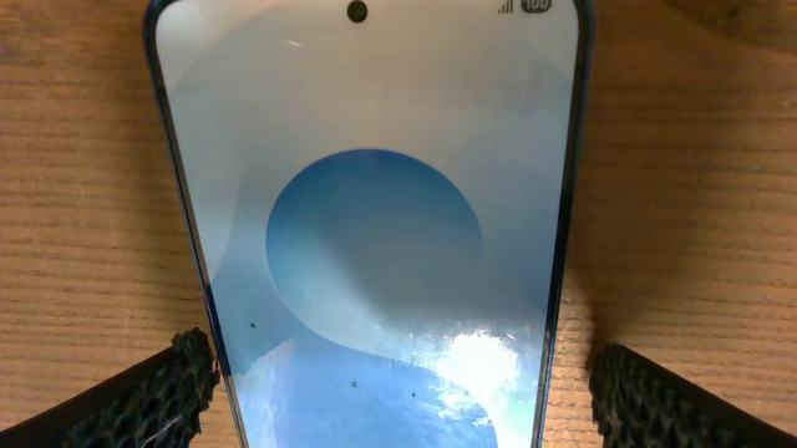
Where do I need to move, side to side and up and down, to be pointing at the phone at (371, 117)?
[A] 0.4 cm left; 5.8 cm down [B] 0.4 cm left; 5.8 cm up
B

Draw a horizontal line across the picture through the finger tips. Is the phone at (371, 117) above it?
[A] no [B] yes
B

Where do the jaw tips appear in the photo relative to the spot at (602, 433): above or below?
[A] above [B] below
A

